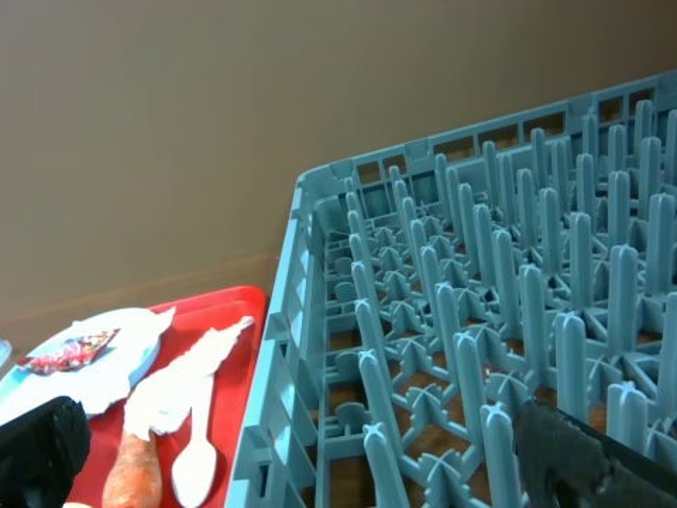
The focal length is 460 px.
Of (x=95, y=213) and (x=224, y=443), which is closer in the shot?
(x=224, y=443)

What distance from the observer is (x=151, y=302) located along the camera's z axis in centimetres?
59.4

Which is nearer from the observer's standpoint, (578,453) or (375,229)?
(578,453)

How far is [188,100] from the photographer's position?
538 millimetres

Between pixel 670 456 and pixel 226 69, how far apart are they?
0.517 m

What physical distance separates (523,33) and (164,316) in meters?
0.496

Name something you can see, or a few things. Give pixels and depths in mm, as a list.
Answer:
- carrot (136, 473): 292 mm

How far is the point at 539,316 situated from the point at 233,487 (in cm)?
21.8

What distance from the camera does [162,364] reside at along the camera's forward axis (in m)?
0.451

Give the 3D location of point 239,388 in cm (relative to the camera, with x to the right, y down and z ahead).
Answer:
(-8.7, 11.8, 39.4)

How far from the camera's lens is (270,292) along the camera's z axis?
1.770 feet

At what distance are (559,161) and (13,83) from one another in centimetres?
63.6

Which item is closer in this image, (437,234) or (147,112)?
(437,234)

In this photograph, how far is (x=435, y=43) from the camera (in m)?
0.516

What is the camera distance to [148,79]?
526 millimetres

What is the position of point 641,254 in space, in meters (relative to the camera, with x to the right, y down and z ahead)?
(0.248, 0.001, 0.397)

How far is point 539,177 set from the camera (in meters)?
0.516

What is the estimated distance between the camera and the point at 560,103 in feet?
1.742
